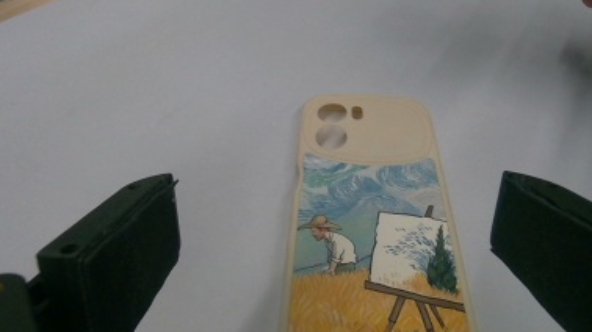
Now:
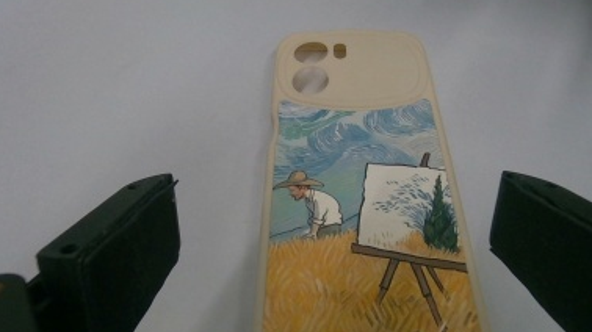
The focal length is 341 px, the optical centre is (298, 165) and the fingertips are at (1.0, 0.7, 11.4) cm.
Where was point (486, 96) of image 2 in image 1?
[483, 158]
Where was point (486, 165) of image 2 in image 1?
[483, 219]
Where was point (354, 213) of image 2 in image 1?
[367, 254]
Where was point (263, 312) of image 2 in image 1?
out of view
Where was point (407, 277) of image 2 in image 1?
[413, 313]
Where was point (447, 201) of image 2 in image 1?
[447, 248]
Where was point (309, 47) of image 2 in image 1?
[330, 108]
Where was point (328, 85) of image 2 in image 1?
[346, 142]
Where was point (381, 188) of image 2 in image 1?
[390, 234]
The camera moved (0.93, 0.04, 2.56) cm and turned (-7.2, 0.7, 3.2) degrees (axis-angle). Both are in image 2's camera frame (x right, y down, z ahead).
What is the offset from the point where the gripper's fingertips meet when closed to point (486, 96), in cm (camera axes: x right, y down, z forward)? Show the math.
Same point in image 1: (483, 158)
Lens distortion: small
Corrected for the turn = (483, 158) rotated by (7.2, -0.7, -3.2) degrees = (478, 105)
Shift in y = 105 − 96 = 9 px, too small to triangulate
Depth by eye ≈ 17.8 cm
Right of the camera = (x − centre x) × depth ÷ focal length = (486 − 298) × 17.8 ÷ 341 = 9.8 cm
Down from the camera = (y − centre y) × depth ÷ focal length = (96 − 165) × 17.8 ÷ 341 = -3.6 cm
From the fingertips = (right, down, depth) − fingertips = (9.8, -3.6, 17.8) − (1.0, 0.7, 11.4) = (8.8, -4.3, 6.4) cm
Between the fingers? no
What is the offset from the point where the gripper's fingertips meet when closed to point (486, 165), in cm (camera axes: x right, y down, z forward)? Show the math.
Same point in image 1: (483, 219)
Lens distortion: small, but the point shifts too little to triangulate reliably
Depth by eye ≈ 15.8 cm
Right of the camera = (x − centre x) × depth ÷ focal length = (486 − 298) × 15.8 ÷ 341 = 8.7 cm
Down from the camera = (y − centre y) × depth ÷ focal length = (165 − 165) × 15.8 ÷ 341 = 0.0 cm
From the fingertips = (right, down, depth) − fingertips = (8.7, 0.0, 15.8) − (1.0, 0.7, 11.4) = (7.7, -0.7, 4.4) cm
Between the fingers? no
